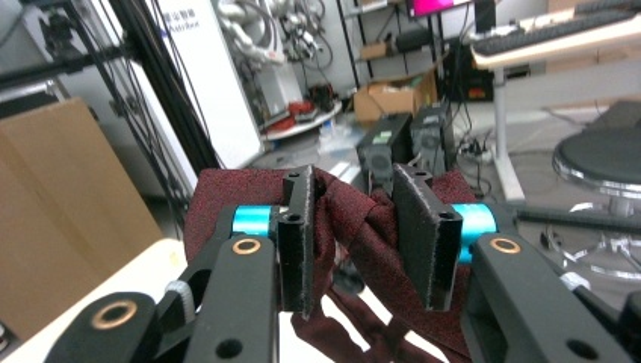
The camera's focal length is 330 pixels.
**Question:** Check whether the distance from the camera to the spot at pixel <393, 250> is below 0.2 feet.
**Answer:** No

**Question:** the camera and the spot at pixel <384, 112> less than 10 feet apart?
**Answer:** Yes

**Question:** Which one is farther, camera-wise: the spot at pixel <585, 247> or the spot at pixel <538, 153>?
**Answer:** The spot at pixel <538, 153>

